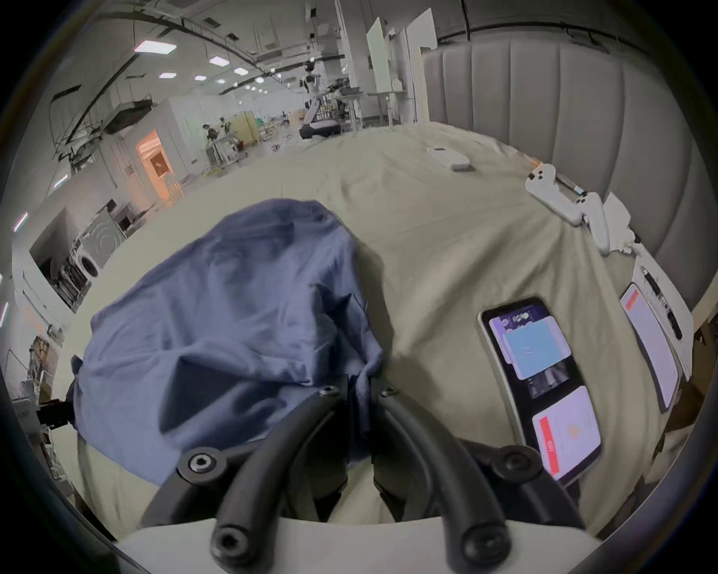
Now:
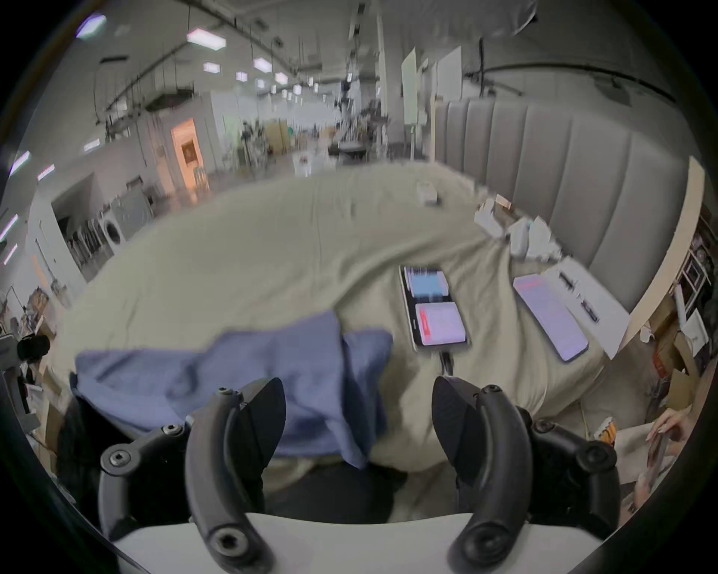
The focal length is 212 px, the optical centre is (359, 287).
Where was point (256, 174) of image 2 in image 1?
[228, 170]
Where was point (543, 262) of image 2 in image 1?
[626, 256]
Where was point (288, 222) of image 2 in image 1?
hidden
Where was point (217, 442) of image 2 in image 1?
on the gripper
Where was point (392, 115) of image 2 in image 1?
[363, 88]
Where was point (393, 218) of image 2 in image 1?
[419, 198]
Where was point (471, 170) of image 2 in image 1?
[486, 127]
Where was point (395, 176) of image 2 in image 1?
[391, 141]
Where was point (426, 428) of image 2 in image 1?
out of view
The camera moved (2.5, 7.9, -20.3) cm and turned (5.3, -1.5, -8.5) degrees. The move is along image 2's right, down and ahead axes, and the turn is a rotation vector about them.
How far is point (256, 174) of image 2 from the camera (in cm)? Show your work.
In image 1: (228, 170)
Lens distortion: too large to triangulate
Estimated depth ~ 383.4 cm
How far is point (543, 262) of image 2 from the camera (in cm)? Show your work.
In image 1: (626, 256)
Lens distortion: too large to triangulate
Estimated depth ~ 33.7 cm
